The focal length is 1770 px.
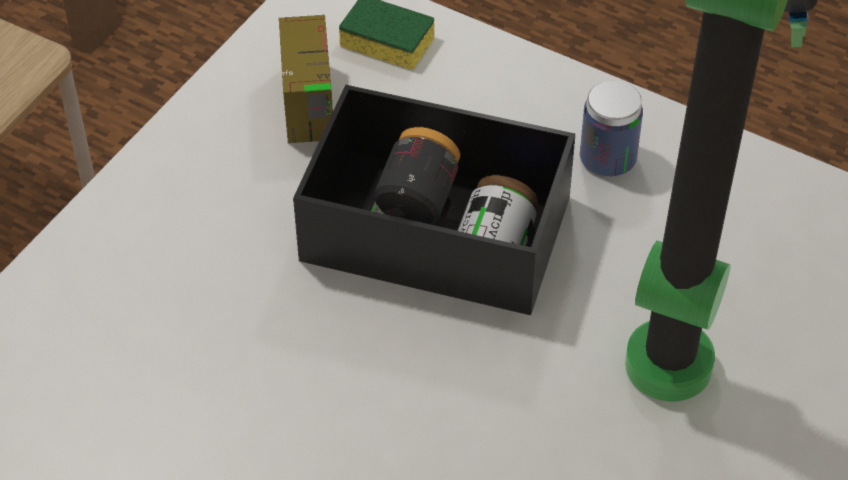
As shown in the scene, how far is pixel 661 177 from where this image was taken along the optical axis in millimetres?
2300

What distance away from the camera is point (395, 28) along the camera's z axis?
2.42 metres

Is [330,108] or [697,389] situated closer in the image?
[697,389]

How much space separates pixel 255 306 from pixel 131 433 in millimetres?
228

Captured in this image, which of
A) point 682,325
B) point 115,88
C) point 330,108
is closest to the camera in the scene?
point 682,325

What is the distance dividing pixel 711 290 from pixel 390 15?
0.72 metres

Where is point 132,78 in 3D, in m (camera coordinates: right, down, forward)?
(-0.619, -0.343, 3.754)

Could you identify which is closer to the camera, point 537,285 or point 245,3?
point 537,285

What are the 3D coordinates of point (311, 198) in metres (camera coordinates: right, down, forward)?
(-0.135, -0.050, 2.119)

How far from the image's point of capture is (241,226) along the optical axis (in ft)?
7.38

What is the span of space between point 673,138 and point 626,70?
1442mm

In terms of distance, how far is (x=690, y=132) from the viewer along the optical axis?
5.878 feet

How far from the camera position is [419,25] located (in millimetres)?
2429

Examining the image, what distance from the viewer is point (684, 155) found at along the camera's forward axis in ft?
5.97

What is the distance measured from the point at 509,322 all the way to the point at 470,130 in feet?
0.84

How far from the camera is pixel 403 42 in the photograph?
94.78 inches

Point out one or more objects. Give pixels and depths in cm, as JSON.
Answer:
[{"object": "box", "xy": [305, 77], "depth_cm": 228.4}]

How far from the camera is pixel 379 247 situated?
2.14 meters
